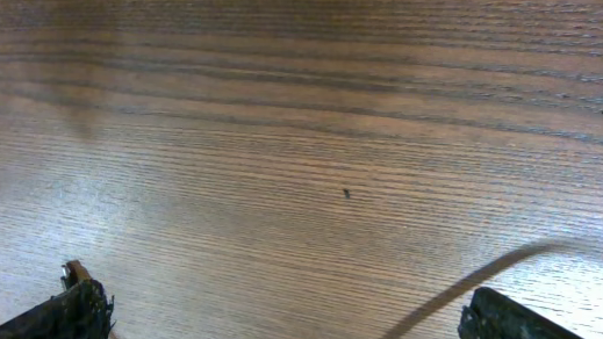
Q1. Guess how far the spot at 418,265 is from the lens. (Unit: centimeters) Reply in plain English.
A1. From the lens, the spot at 418,265 is about 16.6 centimeters away.

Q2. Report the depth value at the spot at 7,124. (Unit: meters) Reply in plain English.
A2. Relative to the camera, the spot at 7,124 sits at a depth of 0.204 meters.

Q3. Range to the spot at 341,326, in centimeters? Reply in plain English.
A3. From where the picture was taken, the spot at 341,326 is about 18.6 centimeters away.

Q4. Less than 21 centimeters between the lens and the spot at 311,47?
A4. Yep

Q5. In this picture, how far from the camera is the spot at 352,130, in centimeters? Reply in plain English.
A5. The range from the camera to the spot at 352,130 is 15.6 centimeters.

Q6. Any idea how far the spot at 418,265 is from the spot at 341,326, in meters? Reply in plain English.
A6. Measured point to point, the spot at 418,265 and the spot at 341,326 are 0.052 meters apart.

